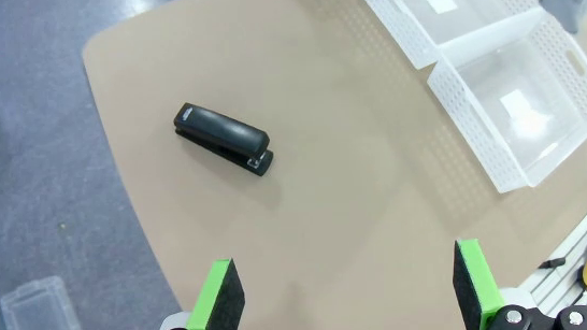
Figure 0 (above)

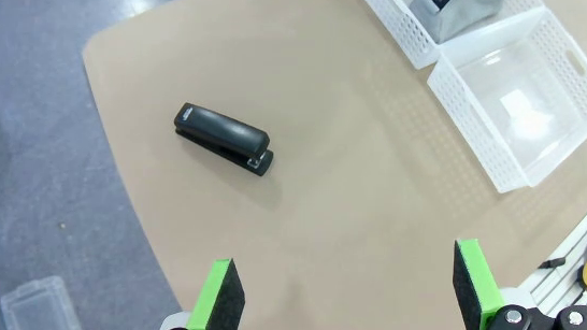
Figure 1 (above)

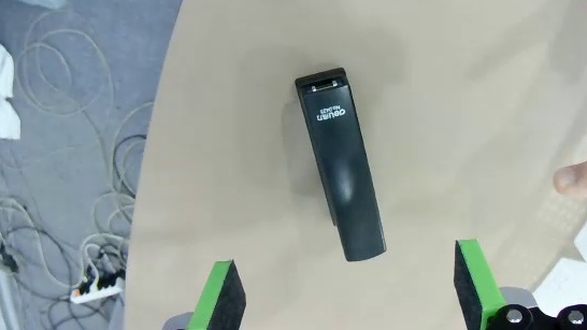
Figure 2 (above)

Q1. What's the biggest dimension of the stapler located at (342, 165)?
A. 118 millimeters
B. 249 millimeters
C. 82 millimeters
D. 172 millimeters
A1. A

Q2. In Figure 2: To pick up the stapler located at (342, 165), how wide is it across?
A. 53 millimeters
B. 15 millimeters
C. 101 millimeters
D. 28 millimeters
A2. D

